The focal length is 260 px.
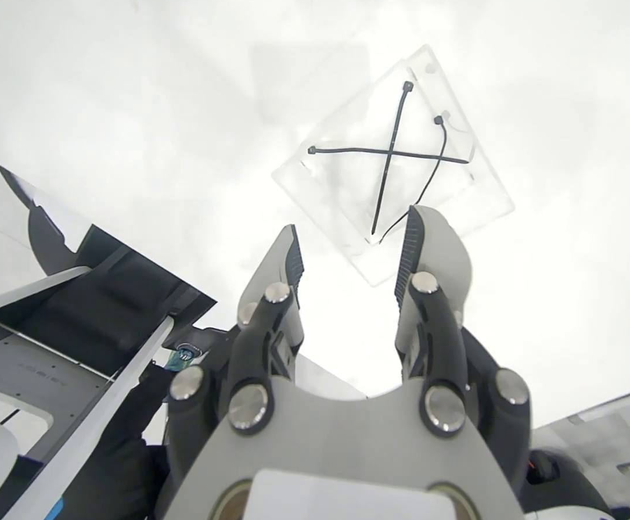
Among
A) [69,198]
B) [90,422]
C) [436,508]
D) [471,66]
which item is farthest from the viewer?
[90,422]

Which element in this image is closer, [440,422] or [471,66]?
[440,422]

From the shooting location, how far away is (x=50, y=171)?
204mm

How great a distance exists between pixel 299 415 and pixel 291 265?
0.177 feet

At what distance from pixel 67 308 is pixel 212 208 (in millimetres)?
552

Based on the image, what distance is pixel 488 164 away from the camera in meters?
0.15

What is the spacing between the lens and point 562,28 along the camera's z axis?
0.10 m

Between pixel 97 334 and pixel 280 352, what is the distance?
0.66 m

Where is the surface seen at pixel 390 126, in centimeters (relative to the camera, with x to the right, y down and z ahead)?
(4.7, -8.3, 14.5)

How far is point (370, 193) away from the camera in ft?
0.56

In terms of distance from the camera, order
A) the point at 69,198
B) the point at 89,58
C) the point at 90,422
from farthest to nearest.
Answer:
the point at 90,422, the point at 69,198, the point at 89,58

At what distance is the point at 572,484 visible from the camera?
54.44 inches

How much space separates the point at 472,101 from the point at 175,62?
0.574ft

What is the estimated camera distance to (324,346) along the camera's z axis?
0.27m

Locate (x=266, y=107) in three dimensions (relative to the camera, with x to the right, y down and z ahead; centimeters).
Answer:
(-3.0, -9.4, 15.3)

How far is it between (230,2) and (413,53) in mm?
101

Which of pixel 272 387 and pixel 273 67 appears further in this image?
pixel 273 67

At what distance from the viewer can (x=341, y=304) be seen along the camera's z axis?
234mm

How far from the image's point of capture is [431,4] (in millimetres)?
108

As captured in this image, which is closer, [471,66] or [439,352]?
[439,352]

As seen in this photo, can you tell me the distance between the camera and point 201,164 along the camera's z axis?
0.595 ft

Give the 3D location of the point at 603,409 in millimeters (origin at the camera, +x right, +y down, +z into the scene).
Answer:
(1446, 746, 1225)

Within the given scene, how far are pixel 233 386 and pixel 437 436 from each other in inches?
1.88
